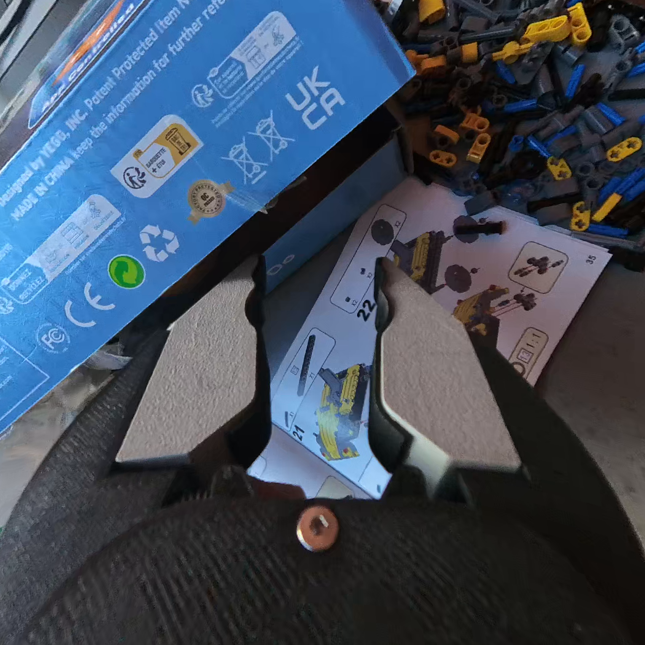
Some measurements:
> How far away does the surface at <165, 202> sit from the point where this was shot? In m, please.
0.095 m.
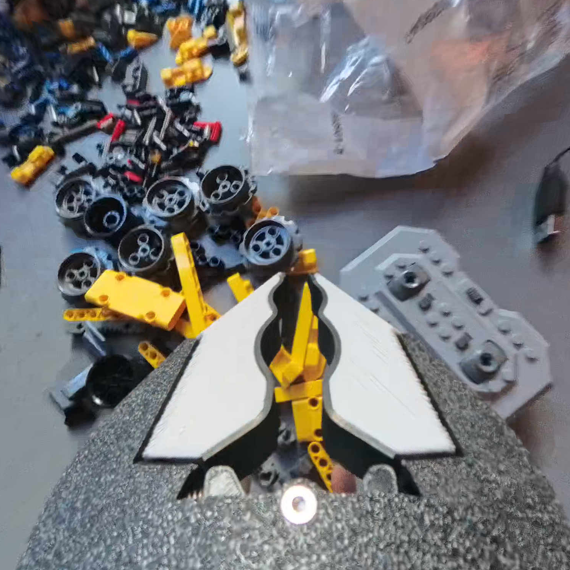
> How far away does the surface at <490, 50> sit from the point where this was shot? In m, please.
0.172 m.
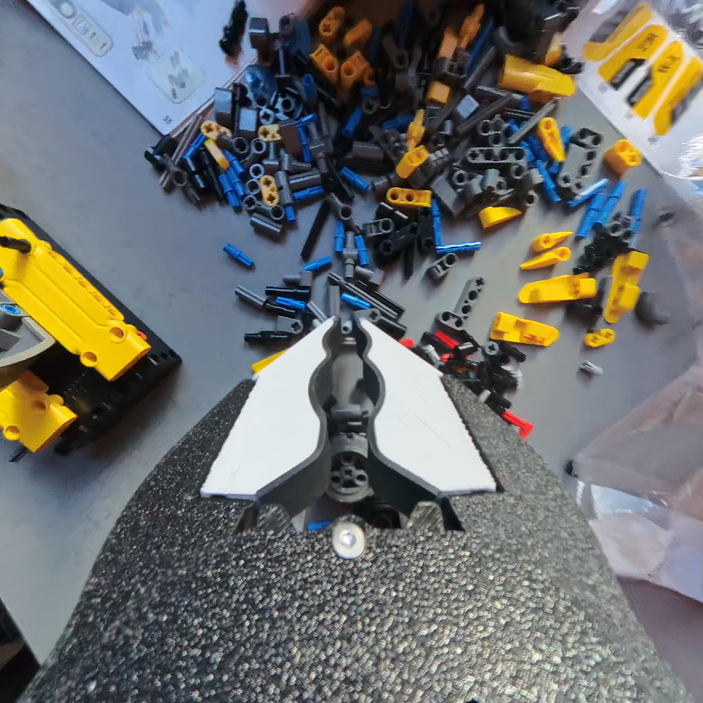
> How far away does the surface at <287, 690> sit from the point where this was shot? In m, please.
0.037 m.
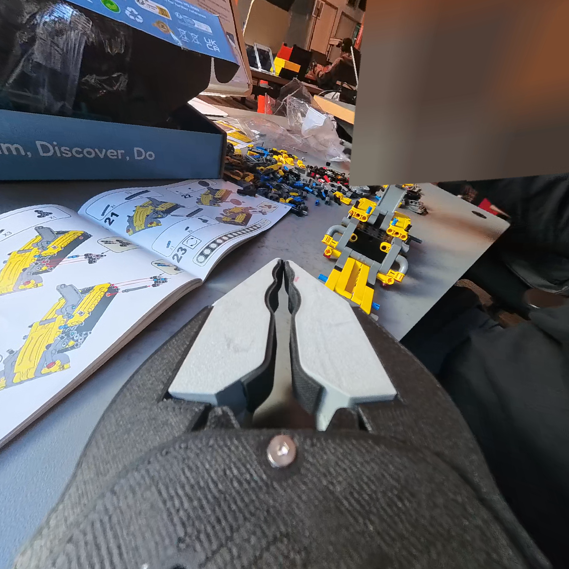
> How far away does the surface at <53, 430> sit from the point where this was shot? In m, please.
0.101 m.
